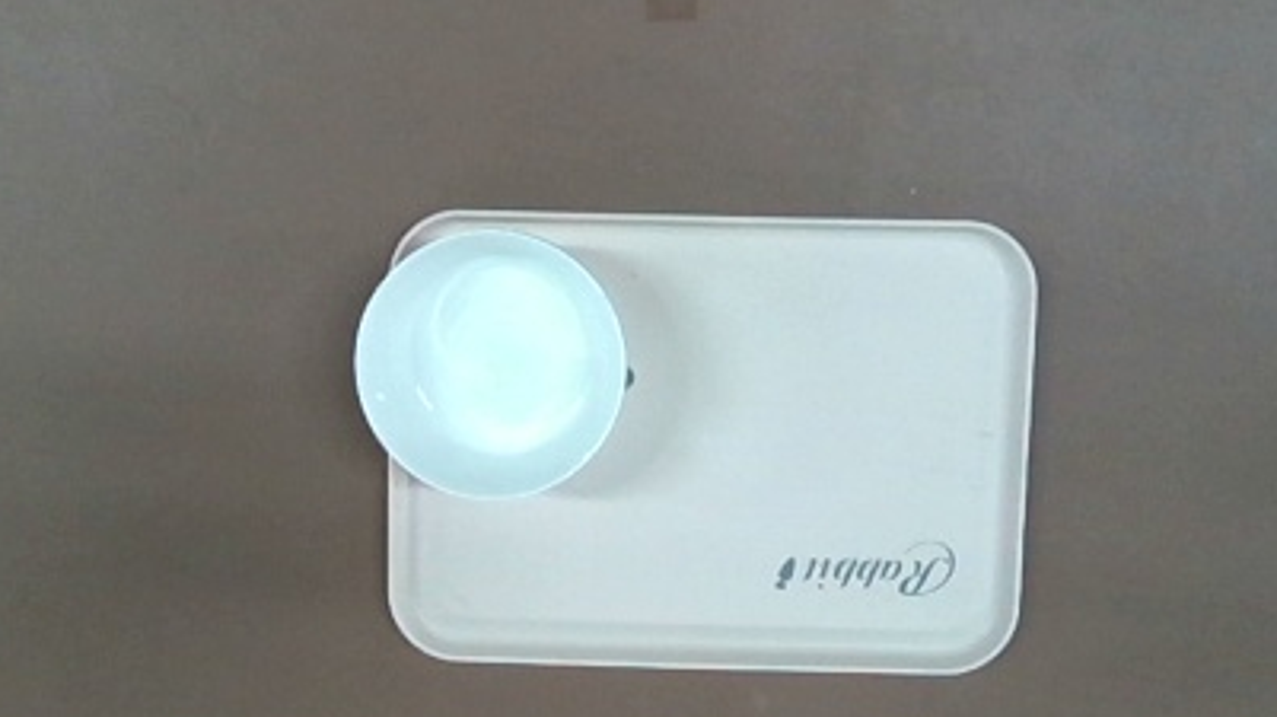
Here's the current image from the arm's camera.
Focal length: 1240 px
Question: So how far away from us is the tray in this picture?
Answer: Roughly 60.0cm.

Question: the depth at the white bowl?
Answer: I'd say 58.0cm.

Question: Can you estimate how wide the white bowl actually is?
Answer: It's about 12.0cm across.

